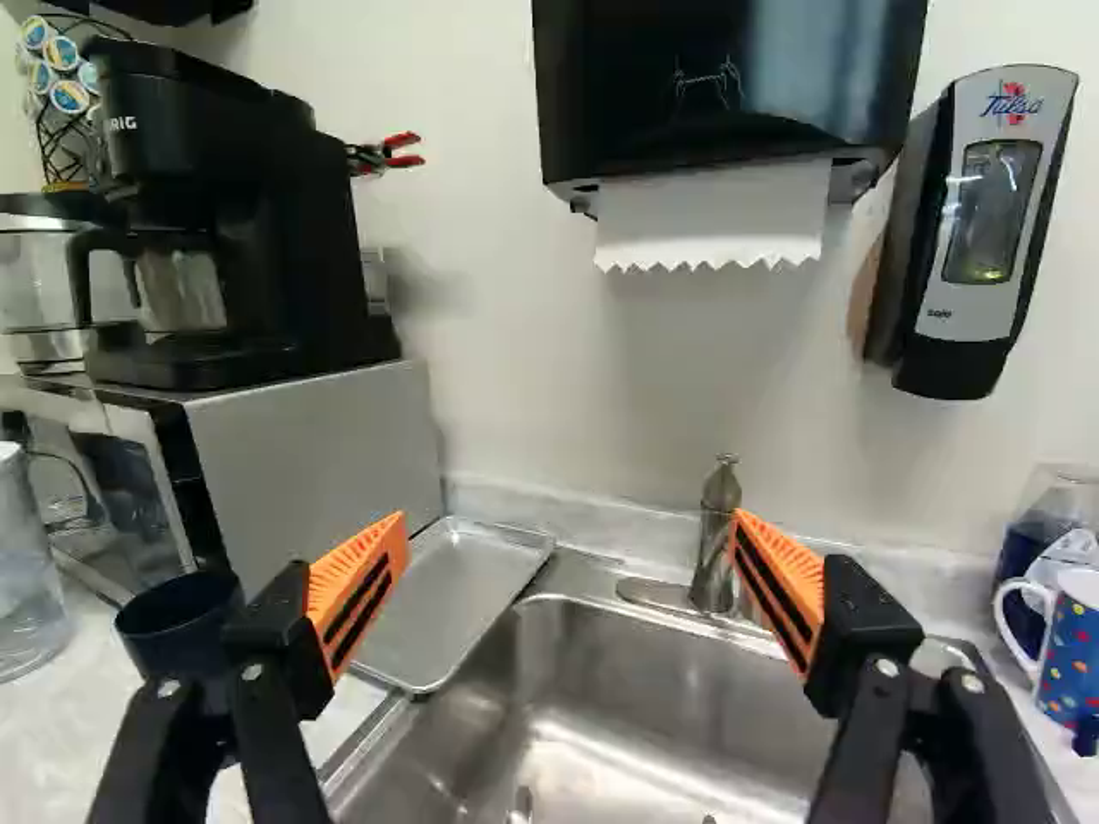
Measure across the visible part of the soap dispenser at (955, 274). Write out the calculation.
True span ≈ 30.4 cm
Endpoints: (929, 399), (1000, 68)
Apparent span = √((1000 - 929)² + (399 - 68)²) = 339 px
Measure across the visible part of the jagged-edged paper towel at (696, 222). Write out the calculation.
True span ≈ 19.9 cm
Endpoints: (597, 233), (825, 209)
Apparent span = √((825 - 597)² + (233 - 209)²) = 229 px
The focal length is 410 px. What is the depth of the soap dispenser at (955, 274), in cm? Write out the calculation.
Depth = focal length · true span / apparent span = 410 · 30.4 / 339 = 36.8 cm
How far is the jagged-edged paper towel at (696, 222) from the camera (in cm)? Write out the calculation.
Depth = focal length · true span / apparent span = 410 · 19.9 / 229 = 35.6 cm
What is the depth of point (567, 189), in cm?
40.5
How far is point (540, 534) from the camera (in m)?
0.713
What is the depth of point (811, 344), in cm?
53.1
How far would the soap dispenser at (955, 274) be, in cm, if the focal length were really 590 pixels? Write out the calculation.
Depth = focal length · true span / apparent span = 590 · 30.4 / 339 = 52.9 cm
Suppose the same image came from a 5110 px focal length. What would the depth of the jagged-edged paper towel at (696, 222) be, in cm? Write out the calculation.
Depth = focal length · true span / apparent span = 5110 · 19.9 / 229 = 444.1 cm
